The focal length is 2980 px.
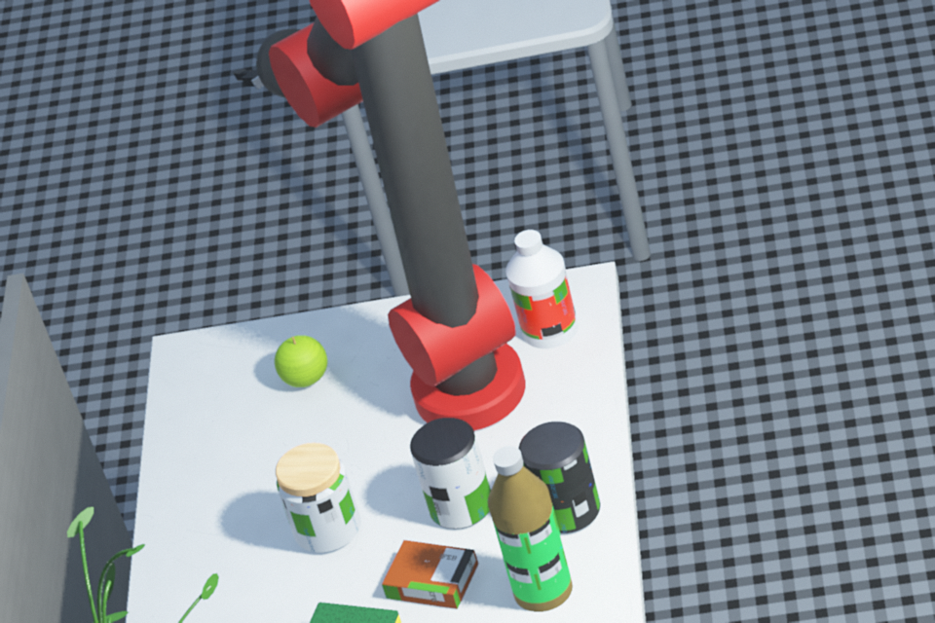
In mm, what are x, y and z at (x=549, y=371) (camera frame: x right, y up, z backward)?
(96, -70, -3489)

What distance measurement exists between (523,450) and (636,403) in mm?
1200

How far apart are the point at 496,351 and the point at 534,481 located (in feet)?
1.255

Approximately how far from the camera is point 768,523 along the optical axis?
13.771 feet

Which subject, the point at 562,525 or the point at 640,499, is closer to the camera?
the point at 562,525

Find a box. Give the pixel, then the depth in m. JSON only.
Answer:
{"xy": [430, 573], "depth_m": 3.254}

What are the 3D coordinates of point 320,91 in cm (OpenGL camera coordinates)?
(-15.9, 23.8, -322.9)

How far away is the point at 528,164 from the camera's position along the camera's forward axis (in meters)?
4.889

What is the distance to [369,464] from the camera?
3.435 metres

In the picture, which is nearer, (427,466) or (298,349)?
(427,466)

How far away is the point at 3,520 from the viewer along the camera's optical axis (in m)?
3.373

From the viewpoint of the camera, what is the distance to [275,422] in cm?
351.9

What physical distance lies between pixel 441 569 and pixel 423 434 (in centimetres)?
15.2

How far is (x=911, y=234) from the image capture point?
15.025 feet

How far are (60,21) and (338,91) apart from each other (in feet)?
7.627

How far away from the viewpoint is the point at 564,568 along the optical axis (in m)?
3.197

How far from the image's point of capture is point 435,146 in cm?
317.9

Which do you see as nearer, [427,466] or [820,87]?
[427,466]
